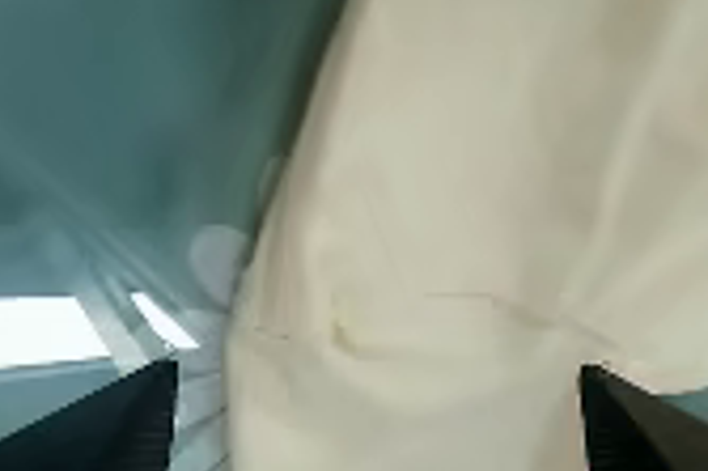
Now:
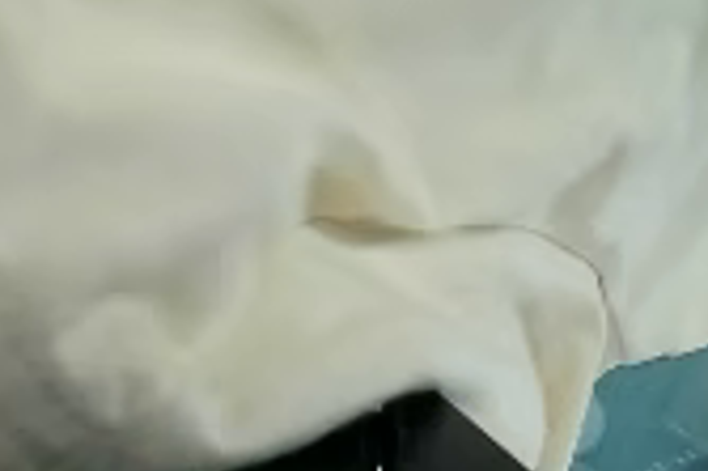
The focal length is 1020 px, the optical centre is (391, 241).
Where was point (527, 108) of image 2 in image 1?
[463, 263]
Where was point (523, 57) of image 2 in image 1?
[457, 228]
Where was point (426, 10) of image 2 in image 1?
[374, 218]
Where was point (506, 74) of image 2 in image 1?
[444, 242]
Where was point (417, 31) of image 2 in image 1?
[369, 233]
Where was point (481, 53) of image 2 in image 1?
[421, 234]
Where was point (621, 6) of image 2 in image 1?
[536, 176]
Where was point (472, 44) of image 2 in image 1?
[414, 230]
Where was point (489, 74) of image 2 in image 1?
[430, 246]
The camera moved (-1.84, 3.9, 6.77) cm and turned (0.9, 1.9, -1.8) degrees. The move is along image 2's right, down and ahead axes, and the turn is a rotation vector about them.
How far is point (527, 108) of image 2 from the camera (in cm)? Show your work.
Same point in image 1: (463, 263)
Lens distortion: small
Corrected for the turn = (463, 263) rotated by (-0.9, -1.9, 1.8) degrees = (428, 281)
Parallax in y = 281 - 108 = 173 px
Pixels from centre = 281 - 241 = 40 px
Depth = (focal length * move down - pixels from centre * move ahead) / parallax = (1020 * 3.9 - 40 * 6.77) / 173 = (3978 - 270.8) / 173 = 3707.2 / 173 = 21.4 cm
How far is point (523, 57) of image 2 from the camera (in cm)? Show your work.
Same point in image 1: (457, 228)
Lens distortion: small
Corrected for the turn = (457, 228) rotated by (-0.9, -1.9, 1.8) degrees = (423, 246)
Parallax in y = 246 - 57 = 189 px
Pixels from centre = 246 - 241 = 5 px
Depth = (focal length * move down - pixels from centre * move ahead) / parallax = (1020 * 3.9 - 5 * 6.77) / 189 = (3978 - 33.85) / 189 = 3944.15 / 189 = 20.9 cm
